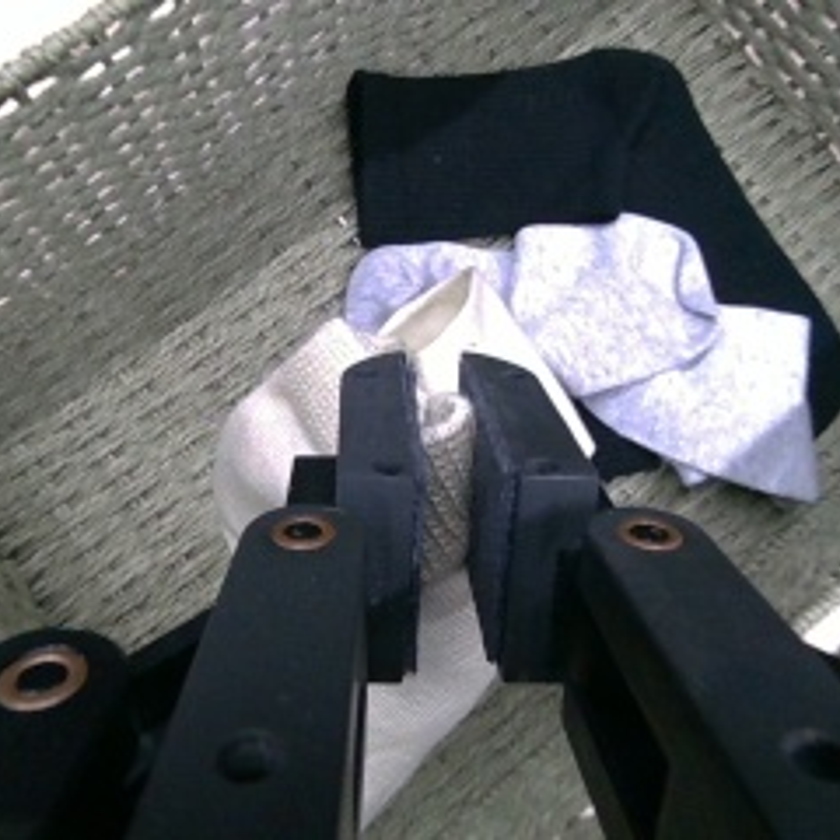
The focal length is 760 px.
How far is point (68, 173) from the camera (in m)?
0.244
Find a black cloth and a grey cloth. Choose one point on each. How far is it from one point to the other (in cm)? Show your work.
Black cloth: pixel (568, 141), depth ≈ 31.4 cm
Grey cloth: pixel (684, 365), depth ≈ 28.3 cm
Gap in the image plane ≈ 10.1 cm
Depth gap = 31.4 − 28.3 = 3.1 cm
Total distance = √(gap in the image plane² + depth gap²) = √(10.1² + 3.1²) = 10.6 cm
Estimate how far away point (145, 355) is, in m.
0.301
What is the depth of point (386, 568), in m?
0.083
